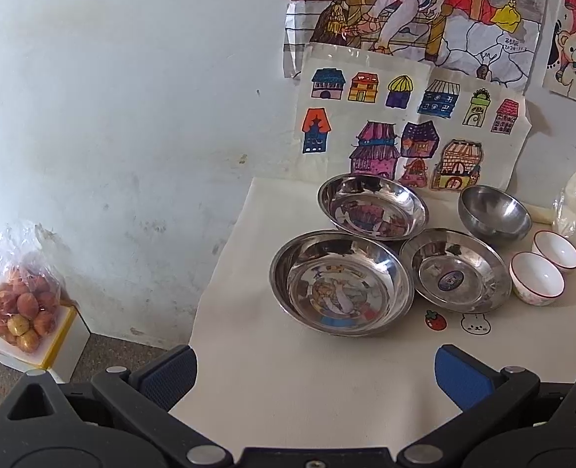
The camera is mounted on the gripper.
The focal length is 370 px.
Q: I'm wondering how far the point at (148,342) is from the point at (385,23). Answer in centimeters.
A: 105.3 cm
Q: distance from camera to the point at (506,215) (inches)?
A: 20.5 in
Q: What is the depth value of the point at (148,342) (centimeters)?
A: 106.5 cm
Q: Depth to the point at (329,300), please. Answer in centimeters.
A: 41.5 cm
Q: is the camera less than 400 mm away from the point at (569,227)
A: no
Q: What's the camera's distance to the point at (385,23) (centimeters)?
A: 44.6 cm
